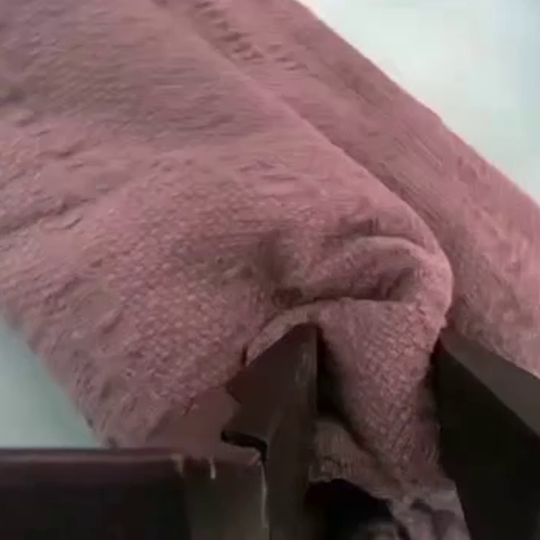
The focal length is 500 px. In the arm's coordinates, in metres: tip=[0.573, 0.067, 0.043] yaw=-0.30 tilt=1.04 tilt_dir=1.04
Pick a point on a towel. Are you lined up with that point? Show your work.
Towel: at (364, 317)
Spot straight below the gripper: (368, 347)
Offset right in the image ≈ -0.006 m
Offset up in the image ≈ 0.000 m
Image right, in the arm's axes = (cos(yaw), sin(yaw)) = (cos(-0.30), sin(-0.30)) = (0.955, -0.296)
Image up, in the arm's axes = (-sin(yaw), cos(yaw)) = (0.296, 0.955)
Move = offset right × image right + offset up × image up = -0.006 × (0.955, -0.296) + 0.000 × (0.296, 0.955) = (-0.006, 0.002) m
Goal = tip + move = (0.573, 0.067) + (-0.006, 0.002) = (0.567, 0.069) m
Length of the move = √((-0.006)² + 0.002²) = 0.006 m
Lined up (within 0.02 m)? 0.006 < 0.02, so yes
